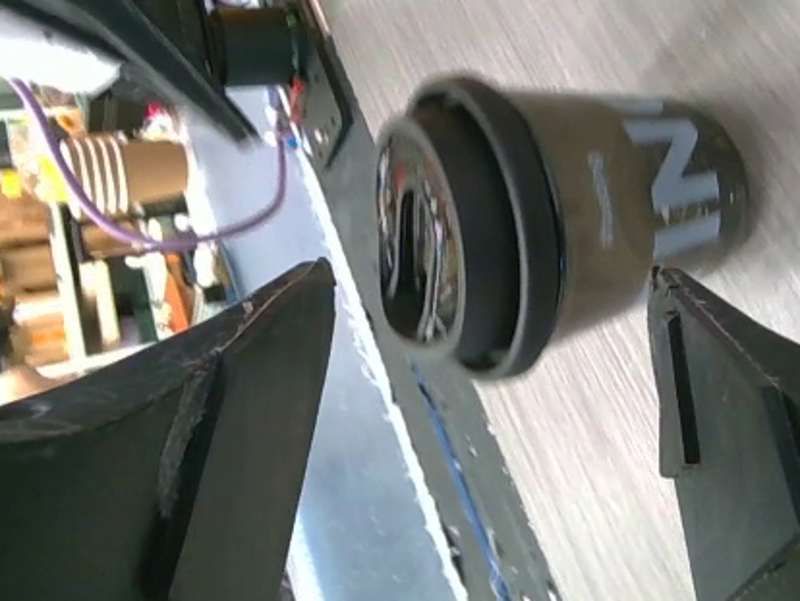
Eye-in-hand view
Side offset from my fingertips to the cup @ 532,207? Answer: Right: 11 millimeters.
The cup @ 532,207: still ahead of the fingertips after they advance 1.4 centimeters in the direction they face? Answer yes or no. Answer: Yes.
